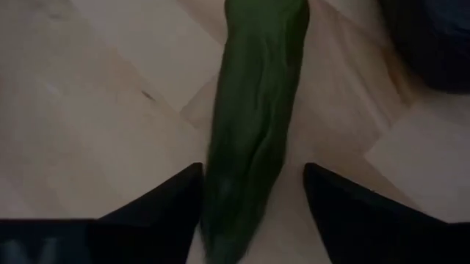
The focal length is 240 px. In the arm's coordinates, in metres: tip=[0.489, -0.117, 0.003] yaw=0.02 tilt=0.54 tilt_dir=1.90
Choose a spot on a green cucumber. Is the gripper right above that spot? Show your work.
Green cucumber: at (257, 110)
Spot straight below the gripper: (258, 175)
Offset right in the picture ≈ 0.001 m
Offset up in the picture ≈ 0.025 m
Picture right, in the arm's axes = (cos(yaw), sin(yaw)) = (cos(0.02), sin(0.02)) = (1.000, 0.020)
Picture up, in the arm's axes = (-sin(yaw), cos(yaw)) = (-0.020, 1.000)
Move = offset right × picture right + offset up × picture up = 0.001 × (1.000, 0.020) + 0.025 × (-0.020, 1.000) = (0.001, 0.025) m
Target = tip + move = (0.489, -0.117) + (0.001, 0.025) = (0.490, -0.092) m
Length of the move = √(0.001² + 0.025²) = 0.025 m
Lined up (within 0.02 m)? 0.025 ≥ 0.02, so no
